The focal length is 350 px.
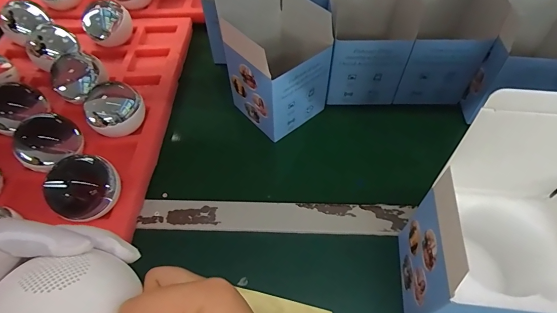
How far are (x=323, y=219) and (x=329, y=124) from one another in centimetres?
22.3

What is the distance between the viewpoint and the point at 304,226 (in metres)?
0.44

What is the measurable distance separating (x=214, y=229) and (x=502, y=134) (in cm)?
32.4

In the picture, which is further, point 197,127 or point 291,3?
point 197,127

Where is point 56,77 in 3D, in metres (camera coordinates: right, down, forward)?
(-0.324, -0.116, 0.512)

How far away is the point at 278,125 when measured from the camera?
19.56 inches

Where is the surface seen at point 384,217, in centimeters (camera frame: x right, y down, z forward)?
(13.3, 7.7, 44.1)

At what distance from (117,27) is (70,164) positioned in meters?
0.30

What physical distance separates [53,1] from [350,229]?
0.67 meters

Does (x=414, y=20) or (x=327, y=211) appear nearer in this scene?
(x=327, y=211)

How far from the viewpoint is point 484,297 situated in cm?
27.2

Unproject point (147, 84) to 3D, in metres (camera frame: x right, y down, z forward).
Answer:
(-0.216, -0.119, 0.578)

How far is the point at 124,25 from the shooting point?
602 millimetres

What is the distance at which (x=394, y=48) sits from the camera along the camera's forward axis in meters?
0.47

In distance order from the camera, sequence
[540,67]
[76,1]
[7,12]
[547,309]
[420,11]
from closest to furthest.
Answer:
[547,309] → [540,67] → [420,11] → [7,12] → [76,1]

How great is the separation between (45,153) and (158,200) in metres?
0.14

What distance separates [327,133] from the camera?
62.7 cm

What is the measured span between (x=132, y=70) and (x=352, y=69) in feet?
1.21

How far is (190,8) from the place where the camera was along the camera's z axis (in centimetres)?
66.7

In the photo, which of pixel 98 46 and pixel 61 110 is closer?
pixel 61 110

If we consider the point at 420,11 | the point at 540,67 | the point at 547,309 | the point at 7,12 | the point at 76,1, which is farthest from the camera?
the point at 76,1

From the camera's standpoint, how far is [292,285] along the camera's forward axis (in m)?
0.49

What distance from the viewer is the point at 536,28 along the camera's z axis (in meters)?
0.49
